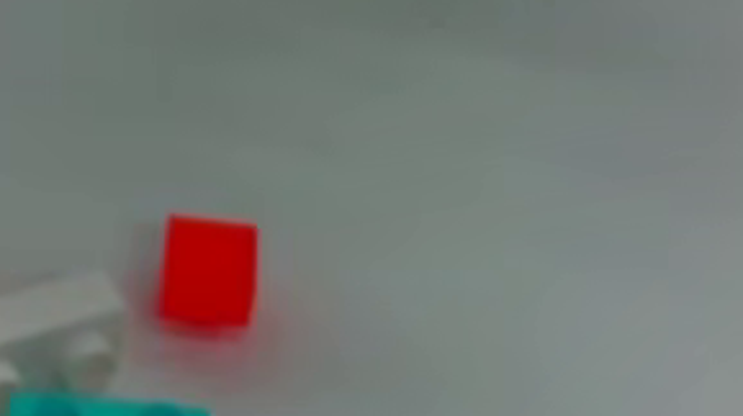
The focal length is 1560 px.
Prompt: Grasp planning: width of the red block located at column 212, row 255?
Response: 1.5 centimeters.

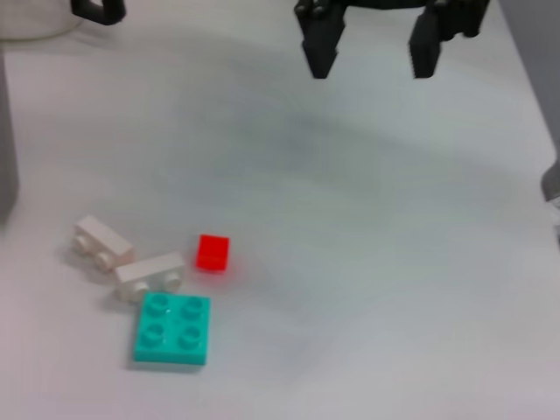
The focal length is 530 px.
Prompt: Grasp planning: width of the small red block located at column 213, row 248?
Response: 1.5 centimeters.

